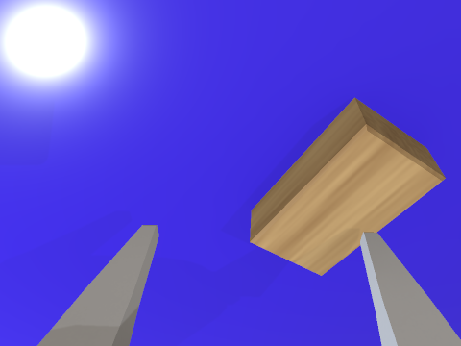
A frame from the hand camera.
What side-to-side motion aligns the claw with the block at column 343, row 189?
Right 3.0 cm.

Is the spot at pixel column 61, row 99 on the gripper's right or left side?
Left.

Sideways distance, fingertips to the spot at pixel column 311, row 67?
Right 1.7 cm.

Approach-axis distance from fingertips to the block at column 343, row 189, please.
0.6 cm.

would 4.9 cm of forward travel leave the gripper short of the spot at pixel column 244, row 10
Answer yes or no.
No.

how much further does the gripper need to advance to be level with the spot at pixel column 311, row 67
2.9 cm.

